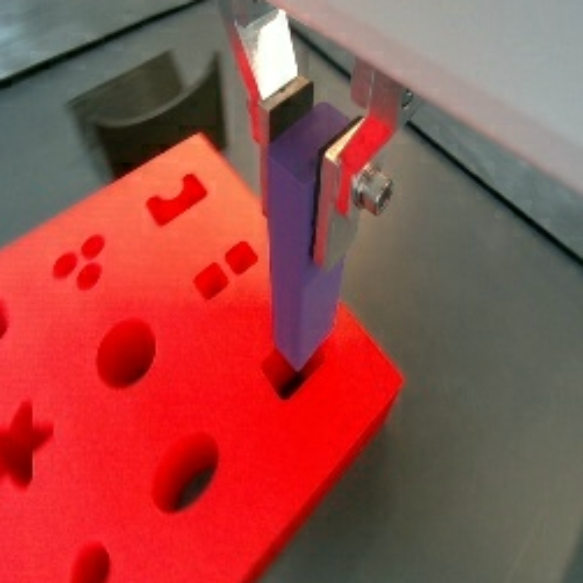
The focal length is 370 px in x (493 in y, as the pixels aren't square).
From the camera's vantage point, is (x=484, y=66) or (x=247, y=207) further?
(x=247, y=207)

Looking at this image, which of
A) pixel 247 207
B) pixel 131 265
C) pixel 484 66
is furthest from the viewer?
pixel 247 207

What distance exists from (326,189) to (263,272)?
13.6cm

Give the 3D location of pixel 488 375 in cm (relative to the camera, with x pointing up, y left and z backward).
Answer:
(-4.7, -14.8, -27.5)

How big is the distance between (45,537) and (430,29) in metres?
0.217

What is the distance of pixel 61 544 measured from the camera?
16.9 centimetres

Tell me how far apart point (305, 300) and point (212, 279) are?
11.3 centimetres

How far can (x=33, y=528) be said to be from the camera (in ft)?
0.564

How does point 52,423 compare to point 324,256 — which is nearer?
point 324,256

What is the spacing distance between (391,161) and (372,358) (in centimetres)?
21.2

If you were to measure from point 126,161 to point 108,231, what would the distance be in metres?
0.073

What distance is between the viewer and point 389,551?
0.720ft

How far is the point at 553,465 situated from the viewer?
247 mm

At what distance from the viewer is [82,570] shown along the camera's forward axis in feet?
0.561

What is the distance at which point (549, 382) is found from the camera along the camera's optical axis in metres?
0.274

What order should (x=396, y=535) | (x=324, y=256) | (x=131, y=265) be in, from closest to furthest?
(x=324, y=256) → (x=396, y=535) → (x=131, y=265)

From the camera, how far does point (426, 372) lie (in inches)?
10.77

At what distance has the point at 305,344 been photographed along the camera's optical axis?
185mm

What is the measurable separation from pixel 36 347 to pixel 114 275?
0.056 meters

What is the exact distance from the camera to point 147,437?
194mm

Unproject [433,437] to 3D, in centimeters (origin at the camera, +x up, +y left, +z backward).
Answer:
(-7.6, -9.8, -25.2)

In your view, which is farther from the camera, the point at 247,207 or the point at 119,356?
the point at 247,207

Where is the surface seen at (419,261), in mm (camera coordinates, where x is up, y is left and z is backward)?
(20, -112, -321)
